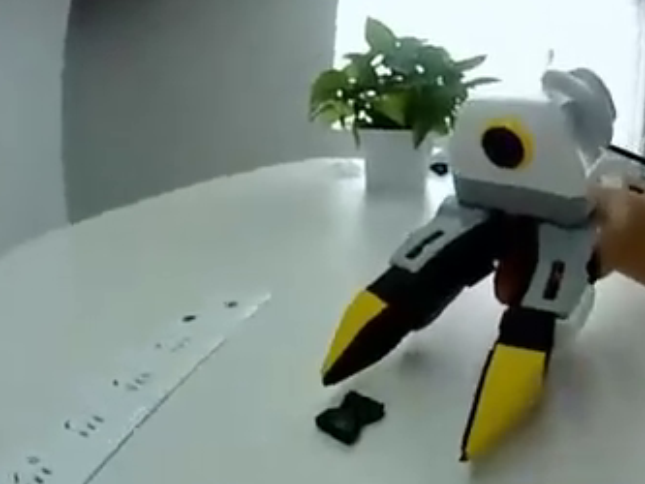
### Compute the norm of the vector from the white power strip at pixel <82, 430> to the potted plant at pixel <392, 101>.
[A] 2.2 ft [B] 4.7 ft
A

### What's the camera-distance offset of the potted plant at pixel <392, 101> beyond the surface at <554, 126>?
[A] 1.8 ft [B] 0.9 ft
A

### depth of the white power strip at pixel <82, 430>
[A] 0.3 ft [B] 0.6 ft
B

### Which has the lower depth value, the surface at <481, 333> or the surface at <68, 146>?
[A] the surface at <68, 146> [B] the surface at <481, 333>
B

